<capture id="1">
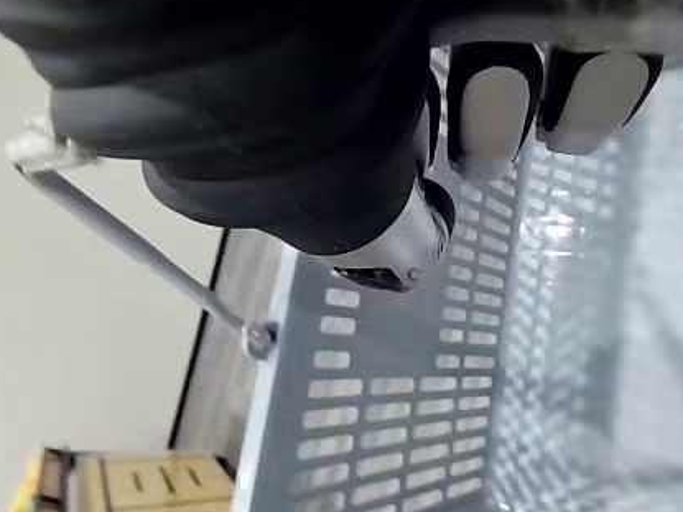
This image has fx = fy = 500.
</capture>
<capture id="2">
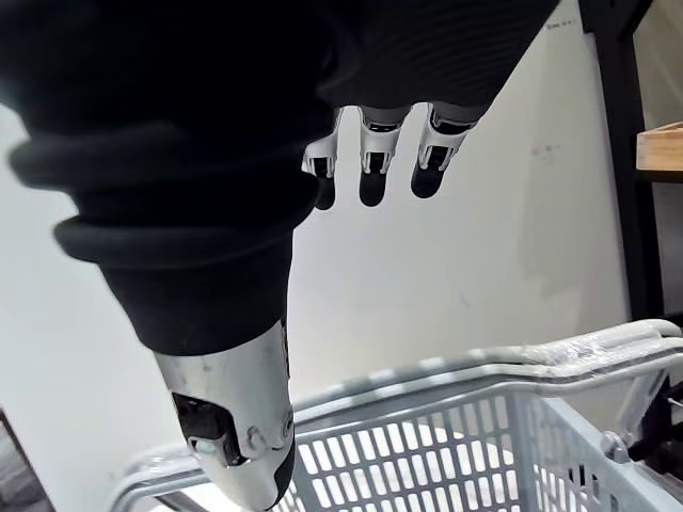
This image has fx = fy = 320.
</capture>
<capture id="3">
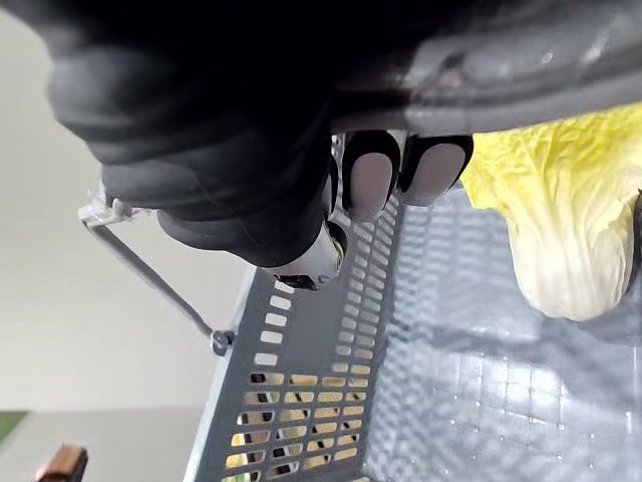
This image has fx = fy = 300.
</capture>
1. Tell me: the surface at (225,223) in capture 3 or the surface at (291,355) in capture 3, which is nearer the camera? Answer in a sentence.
Looking at the surface at (225,223) in capture 3 and the surface at (291,355) in capture 3, what sits nearer the lens is the surface at (225,223) in capture 3.
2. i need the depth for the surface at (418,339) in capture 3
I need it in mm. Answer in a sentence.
The distance from the camera to the surface at (418,339) in capture 3 is 284 mm.
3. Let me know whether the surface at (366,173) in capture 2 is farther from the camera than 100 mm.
yes
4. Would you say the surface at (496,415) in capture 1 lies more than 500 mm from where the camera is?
no
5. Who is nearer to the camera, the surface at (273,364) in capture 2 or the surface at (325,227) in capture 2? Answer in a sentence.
Between the surface at (273,364) in capture 2 and the surface at (325,227) in capture 2, the one more in the foreground is the surface at (273,364) in capture 2.
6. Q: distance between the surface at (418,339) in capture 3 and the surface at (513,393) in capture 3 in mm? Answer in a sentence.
The distance of the surface at (418,339) in capture 3 from the surface at (513,393) in capture 3 is about 80 mm.
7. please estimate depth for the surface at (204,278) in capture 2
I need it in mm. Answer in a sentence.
Relative to the camera, the surface at (204,278) in capture 2 sits at a depth of 59 mm.
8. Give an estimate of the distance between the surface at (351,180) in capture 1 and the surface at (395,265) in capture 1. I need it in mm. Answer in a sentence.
Taking depth into account, the surface at (351,180) in capture 1 and the surface at (395,265) in capture 1 are 34 mm apart.
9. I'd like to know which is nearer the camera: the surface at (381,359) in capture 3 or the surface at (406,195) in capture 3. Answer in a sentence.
Of the surface at (381,359) in capture 3 and the surface at (406,195) in capture 3, the one in front from the camera's view is the surface at (406,195) in capture 3.
